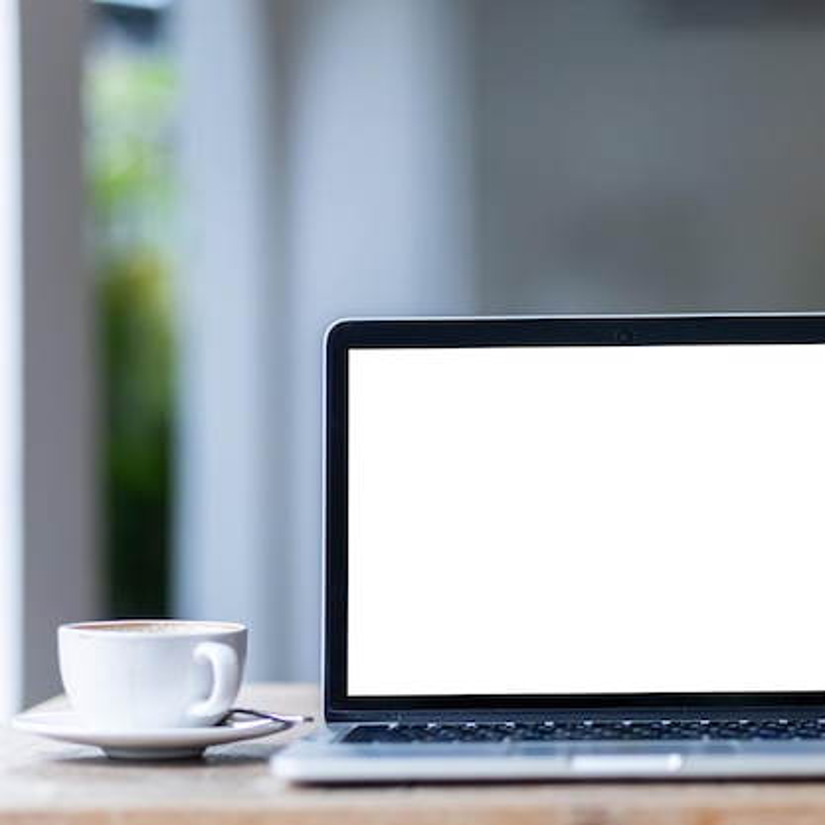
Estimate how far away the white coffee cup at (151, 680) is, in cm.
149.3
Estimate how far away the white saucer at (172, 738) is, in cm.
148.6
